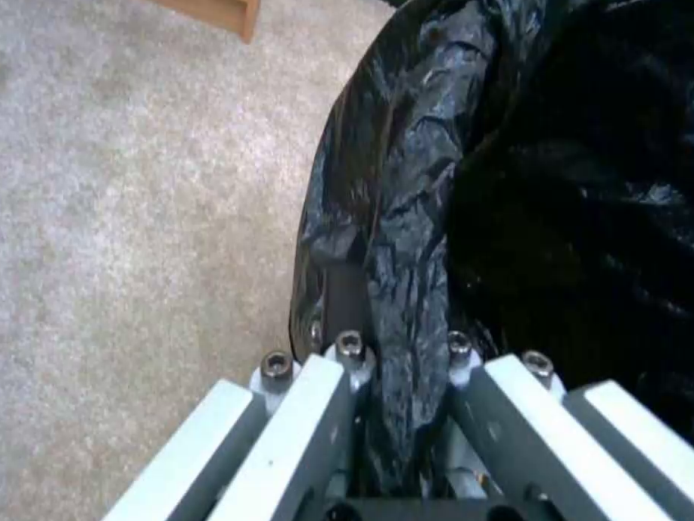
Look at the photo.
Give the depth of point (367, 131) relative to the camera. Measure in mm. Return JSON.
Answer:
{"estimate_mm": 138}
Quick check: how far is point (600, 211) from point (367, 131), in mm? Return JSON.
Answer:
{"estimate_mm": 139}
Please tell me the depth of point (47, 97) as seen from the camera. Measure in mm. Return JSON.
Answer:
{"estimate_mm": 458}
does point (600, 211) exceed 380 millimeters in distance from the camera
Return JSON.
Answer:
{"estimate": false}
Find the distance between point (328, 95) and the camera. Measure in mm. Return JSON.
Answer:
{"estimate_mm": 669}
